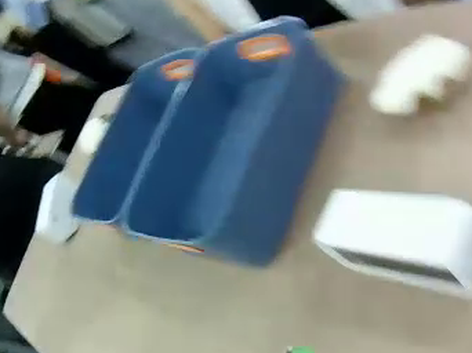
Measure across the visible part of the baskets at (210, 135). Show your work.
Physical size ≈ 29.2 cm
Opposite edges: (171, 242), (250, 29)
Size in pixels = √((250 − 171)² + (242 − 29)²) = 227 px
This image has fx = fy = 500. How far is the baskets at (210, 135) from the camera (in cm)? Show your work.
Depth = focal length × physical size / size in pixels = 500 × 29.2 / 227 = 64.3 cm
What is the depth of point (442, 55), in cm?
41.2
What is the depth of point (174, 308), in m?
0.632
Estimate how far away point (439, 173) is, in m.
0.405
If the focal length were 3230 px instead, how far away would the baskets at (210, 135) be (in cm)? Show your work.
Depth = focal length × physical size / size in pixels = 3230 × 29.2 / 227 = 415.5 cm
